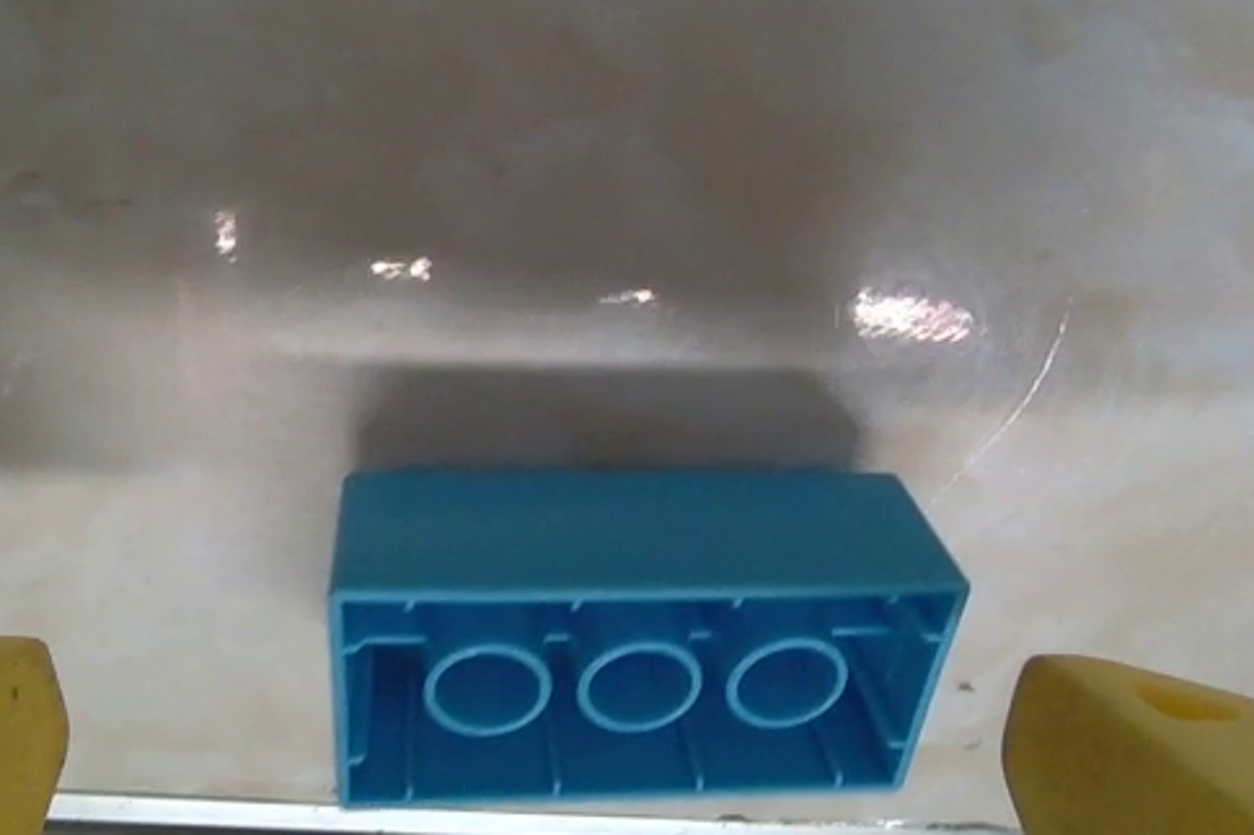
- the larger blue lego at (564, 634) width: 0.035 m
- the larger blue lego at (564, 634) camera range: 0.105 m
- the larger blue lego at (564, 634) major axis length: 0.063 m
